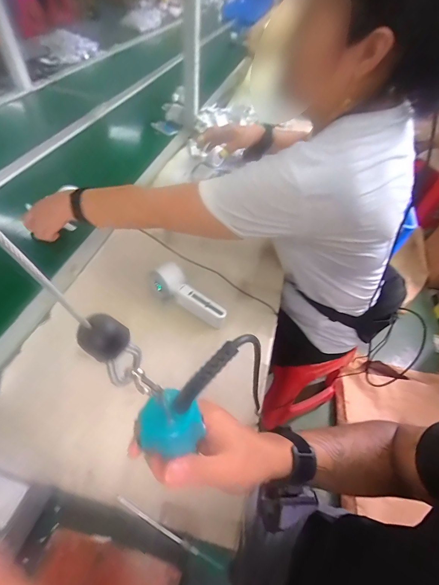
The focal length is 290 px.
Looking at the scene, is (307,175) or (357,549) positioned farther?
(357,549)

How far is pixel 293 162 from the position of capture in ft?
1.337

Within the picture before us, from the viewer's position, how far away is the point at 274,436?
0.331m

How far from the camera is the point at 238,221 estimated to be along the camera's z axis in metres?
0.468

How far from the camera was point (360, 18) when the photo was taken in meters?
0.343

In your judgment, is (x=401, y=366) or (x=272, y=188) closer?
(x=272, y=188)

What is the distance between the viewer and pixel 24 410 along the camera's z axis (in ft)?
1.317

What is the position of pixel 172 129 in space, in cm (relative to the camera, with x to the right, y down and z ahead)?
(-16.1, -56.3, 98.7)

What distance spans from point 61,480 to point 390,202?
636mm

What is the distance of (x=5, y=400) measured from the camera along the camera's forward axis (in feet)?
1.327

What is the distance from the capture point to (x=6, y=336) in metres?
0.474

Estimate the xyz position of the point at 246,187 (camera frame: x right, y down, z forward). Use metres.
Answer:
(0.041, -0.162, 0.439)

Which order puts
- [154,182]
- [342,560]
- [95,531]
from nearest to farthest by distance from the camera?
1. [95,531]
2. [342,560]
3. [154,182]

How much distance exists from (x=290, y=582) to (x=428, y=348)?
4.174ft

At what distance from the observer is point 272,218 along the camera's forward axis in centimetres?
45.4

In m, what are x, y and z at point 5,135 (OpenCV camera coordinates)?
(-0.950, -0.697, 1.271)

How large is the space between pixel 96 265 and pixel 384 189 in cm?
54.0

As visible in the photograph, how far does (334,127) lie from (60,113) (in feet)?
4.323

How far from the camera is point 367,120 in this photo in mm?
407

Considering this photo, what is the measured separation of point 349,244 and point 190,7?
0.808m

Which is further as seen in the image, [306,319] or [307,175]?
[306,319]

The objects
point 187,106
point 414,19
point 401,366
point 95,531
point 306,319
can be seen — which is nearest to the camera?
point 414,19

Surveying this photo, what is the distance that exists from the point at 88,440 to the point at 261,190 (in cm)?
43.2
